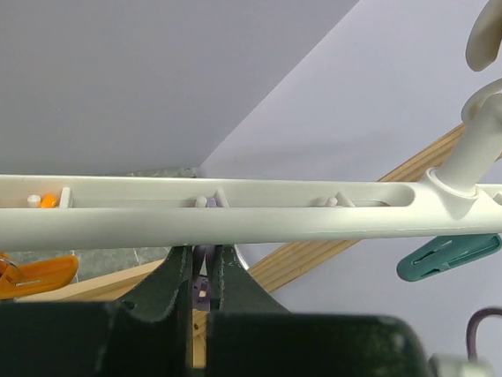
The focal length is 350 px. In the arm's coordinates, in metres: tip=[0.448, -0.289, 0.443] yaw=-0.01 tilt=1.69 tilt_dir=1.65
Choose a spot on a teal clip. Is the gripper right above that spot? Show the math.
Teal clip: pixel (447, 252)
Going straight down, the gripper lands at: (210, 241)
Offset right in the image ≈ 0.138 m
Offset up in the image ≈ 0.033 m, after correcting for the viewing angle (in raw pixels, the point is below the landing spot)
Image right, in the arm's axes = (cos(yaw), sin(yaw)) = (cos(-0.01), sin(-0.01)) = (1.000, -0.010)
Image up, in the arm's axes = (-sin(yaw), cos(yaw)) = (0.010, 1.000)
Move = offset right · image right + offset up · image up = 0.138 · (1.000, -0.010) + 0.033 · (0.010, 1.000) = (0.138, 0.032) m
New position = tip + move = (0.448, -0.289) + (0.138, 0.032) = (0.586, -0.257) m
Distance to move = √(0.138² + 0.032²) = 0.142 m
Lined up (within 0.02 m)? 0.142 ≥ 0.02, so no
